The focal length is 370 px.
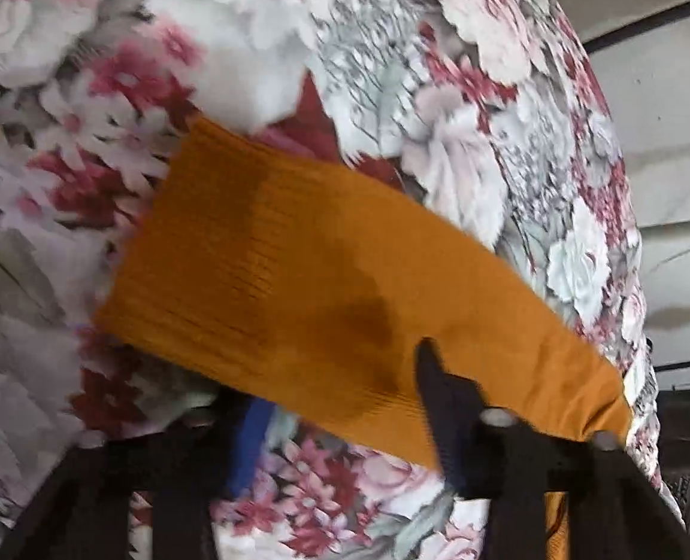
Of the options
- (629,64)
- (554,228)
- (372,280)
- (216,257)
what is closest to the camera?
(216,257)

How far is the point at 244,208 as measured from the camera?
0.085 m

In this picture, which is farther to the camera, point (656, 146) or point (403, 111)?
point (656, 146)

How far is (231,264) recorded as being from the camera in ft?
0.270

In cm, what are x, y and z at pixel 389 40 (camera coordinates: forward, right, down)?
(11.7, 1.7, -8.9)

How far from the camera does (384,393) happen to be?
10.7 cm

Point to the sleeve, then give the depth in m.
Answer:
(294, 284), 0.093 m

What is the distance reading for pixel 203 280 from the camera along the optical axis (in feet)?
0.254

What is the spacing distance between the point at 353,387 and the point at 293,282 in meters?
0.034

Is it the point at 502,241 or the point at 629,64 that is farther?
the point at 629,64

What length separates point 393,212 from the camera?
111 mm

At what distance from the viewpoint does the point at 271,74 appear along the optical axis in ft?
0.292

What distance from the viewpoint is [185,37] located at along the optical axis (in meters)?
0.071

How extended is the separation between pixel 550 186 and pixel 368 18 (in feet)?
0.507

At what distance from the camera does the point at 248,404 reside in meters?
0.081

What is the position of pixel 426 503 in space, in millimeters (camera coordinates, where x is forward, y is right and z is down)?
(125, 32, 89)

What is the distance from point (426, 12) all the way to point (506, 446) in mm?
165

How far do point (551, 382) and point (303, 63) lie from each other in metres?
0.204
